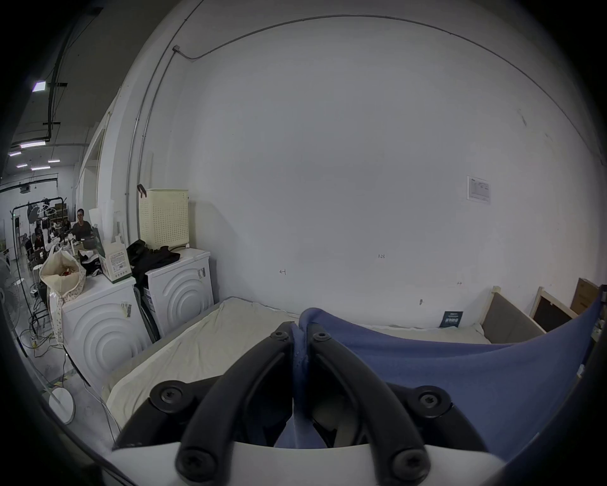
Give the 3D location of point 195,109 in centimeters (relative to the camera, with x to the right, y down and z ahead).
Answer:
(-107.4, -132.7, 123.8)

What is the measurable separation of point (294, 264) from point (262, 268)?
258mm

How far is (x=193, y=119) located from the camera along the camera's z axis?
1262 mm

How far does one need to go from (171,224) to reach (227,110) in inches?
40.59

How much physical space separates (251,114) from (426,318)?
77.27 inches

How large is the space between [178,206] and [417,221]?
1.676 meters

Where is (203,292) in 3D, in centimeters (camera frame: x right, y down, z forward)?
(-77.8, 37.2, 122.3)

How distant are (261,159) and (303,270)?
2.673 ft

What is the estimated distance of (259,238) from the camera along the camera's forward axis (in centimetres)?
125.2

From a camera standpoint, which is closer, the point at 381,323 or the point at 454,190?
the point at 454,190

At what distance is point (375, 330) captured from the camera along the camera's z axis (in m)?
1.014

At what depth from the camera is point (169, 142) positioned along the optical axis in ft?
4.596

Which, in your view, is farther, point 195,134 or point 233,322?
point 195,134

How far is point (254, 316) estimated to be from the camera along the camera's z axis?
1.076 metres

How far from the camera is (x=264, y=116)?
1.077 m

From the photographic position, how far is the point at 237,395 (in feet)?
0.143

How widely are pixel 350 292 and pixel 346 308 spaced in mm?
124

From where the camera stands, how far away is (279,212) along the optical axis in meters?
1.173

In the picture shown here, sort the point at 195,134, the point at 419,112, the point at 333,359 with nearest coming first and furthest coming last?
the point at 333,359 → the point at 419,112 → the point at 195,134

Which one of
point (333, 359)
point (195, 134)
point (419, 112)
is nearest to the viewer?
point (333, 359)

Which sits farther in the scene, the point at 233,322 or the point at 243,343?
the point at 233,322

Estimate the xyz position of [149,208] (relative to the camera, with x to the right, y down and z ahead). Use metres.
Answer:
(-1.070, -0.243, 0.929)

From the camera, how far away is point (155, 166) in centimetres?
133.1
